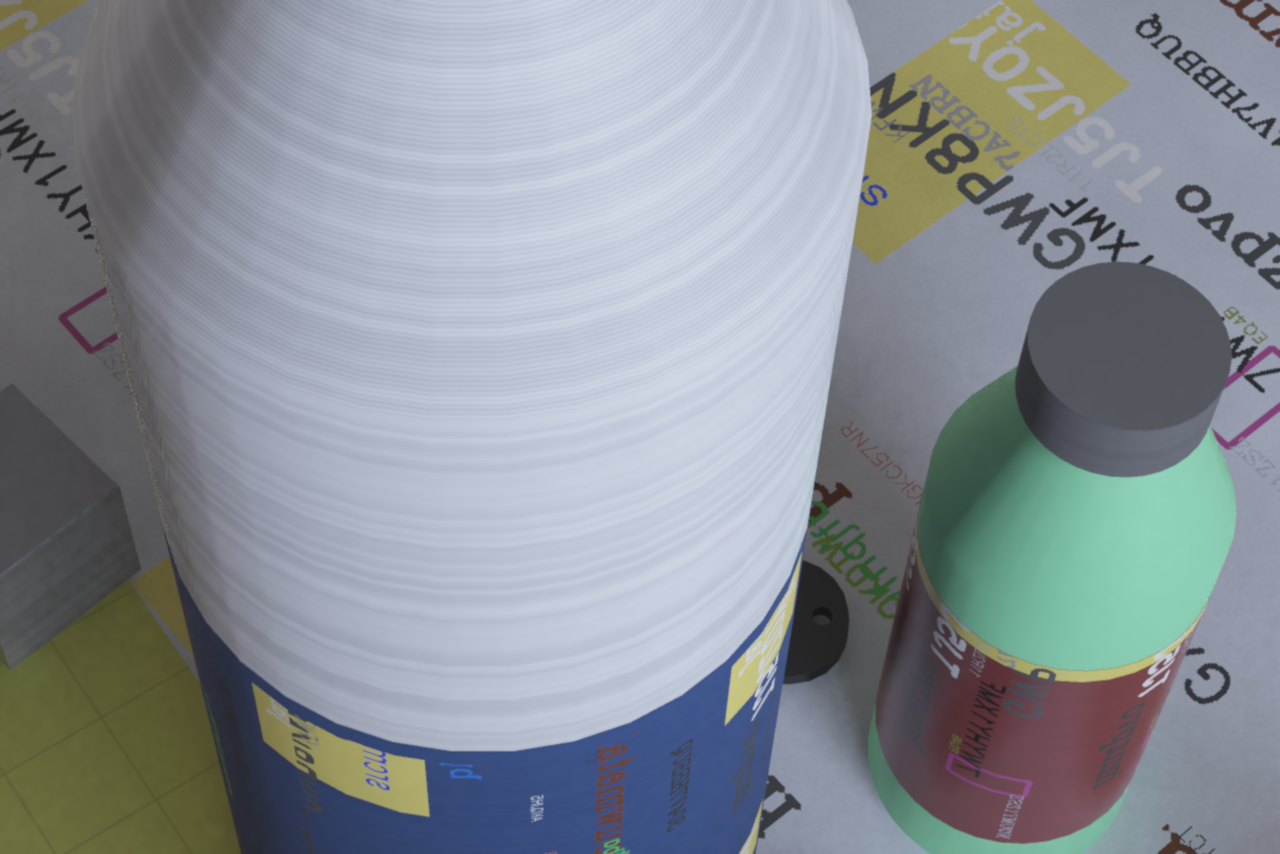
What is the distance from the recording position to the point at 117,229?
285 millimetres

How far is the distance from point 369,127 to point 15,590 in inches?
10.30

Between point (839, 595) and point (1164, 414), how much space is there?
5.77 inches

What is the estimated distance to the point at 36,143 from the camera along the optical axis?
0.587 meters

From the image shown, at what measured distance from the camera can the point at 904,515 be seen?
543 millimetres

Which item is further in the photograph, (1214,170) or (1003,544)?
(1214,170)

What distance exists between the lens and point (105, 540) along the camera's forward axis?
512 mm

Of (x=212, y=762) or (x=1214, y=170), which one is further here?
(x=1214, y=170)

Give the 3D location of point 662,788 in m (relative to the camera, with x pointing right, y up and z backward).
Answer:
(0.003, -0.049, -0.368)

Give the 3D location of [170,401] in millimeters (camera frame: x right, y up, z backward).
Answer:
(-52, 3, -301)

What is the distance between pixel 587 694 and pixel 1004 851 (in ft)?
0.595

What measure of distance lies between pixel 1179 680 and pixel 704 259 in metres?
0.276

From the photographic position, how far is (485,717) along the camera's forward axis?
333 millimetres

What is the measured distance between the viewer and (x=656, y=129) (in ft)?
0.874

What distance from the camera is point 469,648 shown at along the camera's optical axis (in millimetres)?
318

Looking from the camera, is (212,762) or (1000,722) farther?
(212,762)

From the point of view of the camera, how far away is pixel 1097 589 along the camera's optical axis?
0.416 m
